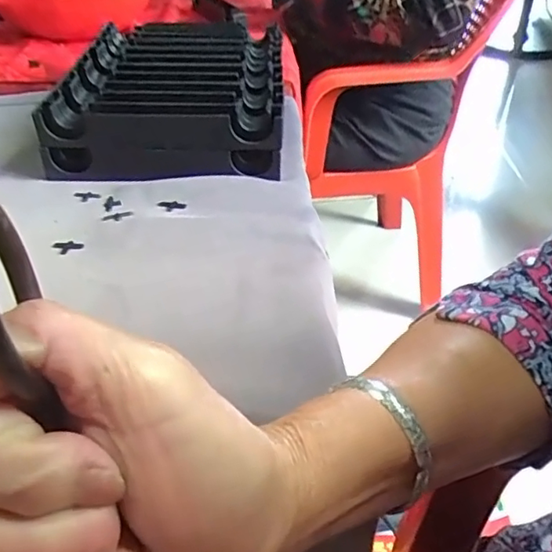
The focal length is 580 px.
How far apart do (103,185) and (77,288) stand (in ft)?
0.437

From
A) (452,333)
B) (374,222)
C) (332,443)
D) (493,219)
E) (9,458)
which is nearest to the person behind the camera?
(9,458)

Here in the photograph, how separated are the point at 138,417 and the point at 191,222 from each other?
0.970ft

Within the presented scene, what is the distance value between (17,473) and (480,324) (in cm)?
20.2

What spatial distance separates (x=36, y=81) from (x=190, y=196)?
325 mm

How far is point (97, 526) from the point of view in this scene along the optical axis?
0.454 feet

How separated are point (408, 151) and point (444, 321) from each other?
74.0cm

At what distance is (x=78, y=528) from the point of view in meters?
0.136

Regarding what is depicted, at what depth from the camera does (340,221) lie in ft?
4.712

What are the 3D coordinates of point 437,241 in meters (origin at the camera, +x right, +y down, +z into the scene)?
(0.318, -0.067, 1.148)

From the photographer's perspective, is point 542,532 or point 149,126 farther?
point 149,126

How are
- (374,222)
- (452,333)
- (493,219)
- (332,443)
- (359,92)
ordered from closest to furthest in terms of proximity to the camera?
(332,443), (452,333), (359,92), (374,222), (493,219)

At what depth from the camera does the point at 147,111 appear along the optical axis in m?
0.457

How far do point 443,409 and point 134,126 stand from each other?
33.4 cm

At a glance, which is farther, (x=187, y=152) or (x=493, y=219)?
(x=493, y=219)

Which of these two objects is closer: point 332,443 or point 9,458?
point 9,458

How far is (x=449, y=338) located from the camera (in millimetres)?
261

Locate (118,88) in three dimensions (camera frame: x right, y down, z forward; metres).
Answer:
(-0.133, -0.158, 0.491)

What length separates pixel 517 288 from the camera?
0.276 metres

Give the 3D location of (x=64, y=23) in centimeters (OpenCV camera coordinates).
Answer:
(-26.8, -32.1, 73.9)

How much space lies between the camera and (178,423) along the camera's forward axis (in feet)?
0.468

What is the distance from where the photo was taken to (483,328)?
0.260 metres

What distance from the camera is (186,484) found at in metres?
0.143
